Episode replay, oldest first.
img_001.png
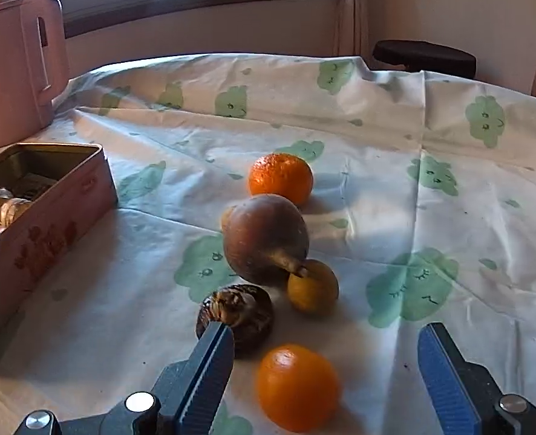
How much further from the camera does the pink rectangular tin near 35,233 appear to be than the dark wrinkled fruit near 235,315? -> By about 4.9 centimeters.
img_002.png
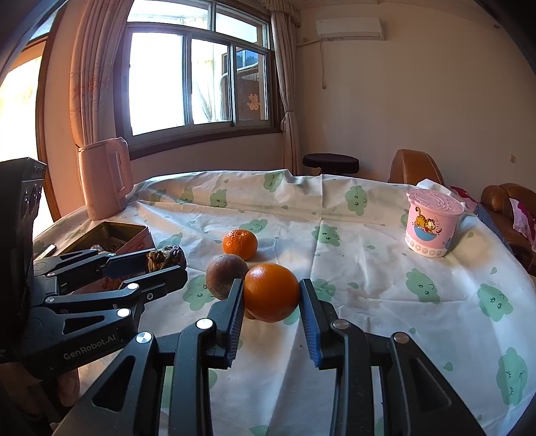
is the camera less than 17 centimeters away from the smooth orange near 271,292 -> Yes.
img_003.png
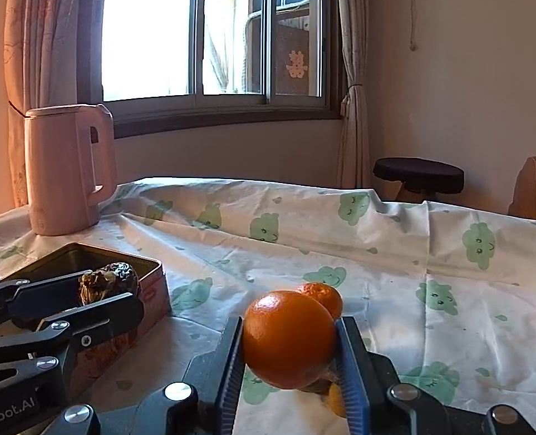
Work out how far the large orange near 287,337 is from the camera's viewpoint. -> I'd estimate 10.1 centimeters.
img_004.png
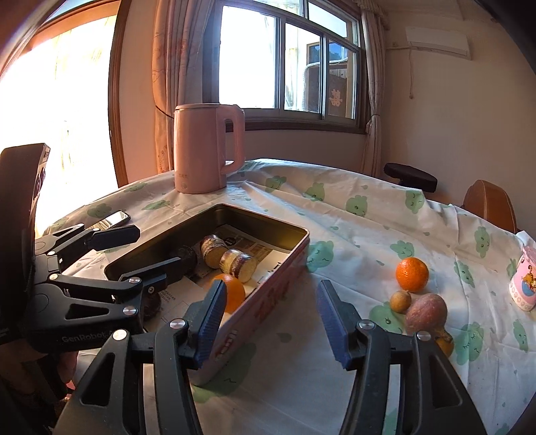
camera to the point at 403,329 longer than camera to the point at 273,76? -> No.
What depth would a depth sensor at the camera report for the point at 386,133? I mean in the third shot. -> The point at 386,133 sits about 248.8 centimeters away.
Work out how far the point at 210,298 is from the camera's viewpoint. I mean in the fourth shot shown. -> 9.8 centimeters, roughly.
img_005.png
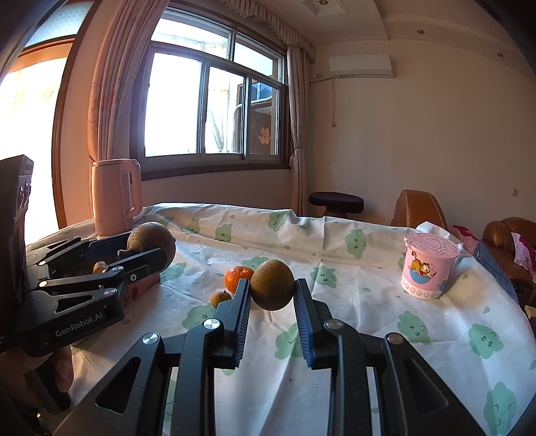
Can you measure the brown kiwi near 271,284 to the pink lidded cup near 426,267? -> Around 26.2 centimeters, point to point.
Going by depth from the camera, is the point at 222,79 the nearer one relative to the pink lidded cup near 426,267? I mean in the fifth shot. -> No.
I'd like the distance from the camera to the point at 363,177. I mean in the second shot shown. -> About 221.0 centimeters from the camera.
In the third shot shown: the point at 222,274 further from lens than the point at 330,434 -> Yes.
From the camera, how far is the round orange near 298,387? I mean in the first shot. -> 12.8 centimeters.
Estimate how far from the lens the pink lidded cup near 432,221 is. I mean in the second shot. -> 22.5 centimeters or so.
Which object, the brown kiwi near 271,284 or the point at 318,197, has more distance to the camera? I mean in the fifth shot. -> It would be the point at 318,197.
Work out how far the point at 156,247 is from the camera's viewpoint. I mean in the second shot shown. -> It's 30.3 centimeters away.
